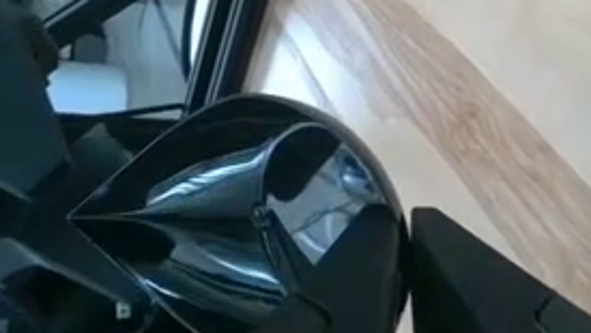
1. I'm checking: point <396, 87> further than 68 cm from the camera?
no
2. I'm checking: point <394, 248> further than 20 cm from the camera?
no
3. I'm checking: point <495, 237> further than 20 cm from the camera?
yes
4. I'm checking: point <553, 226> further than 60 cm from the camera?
no
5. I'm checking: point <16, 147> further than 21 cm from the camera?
no
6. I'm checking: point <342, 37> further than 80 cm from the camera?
no
